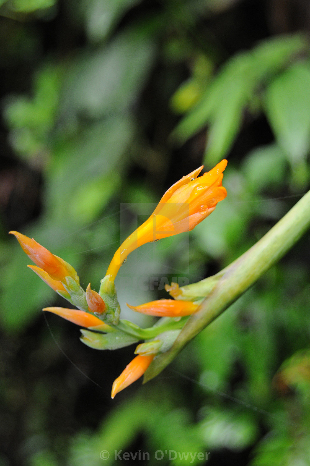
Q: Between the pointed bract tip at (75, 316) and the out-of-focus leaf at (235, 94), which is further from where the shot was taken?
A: The out-of-focus leaf
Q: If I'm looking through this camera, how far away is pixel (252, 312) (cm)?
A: 32.6 cm
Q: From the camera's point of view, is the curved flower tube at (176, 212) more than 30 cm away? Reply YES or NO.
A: NO
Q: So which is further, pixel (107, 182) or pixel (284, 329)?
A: Pixel (107, 182)
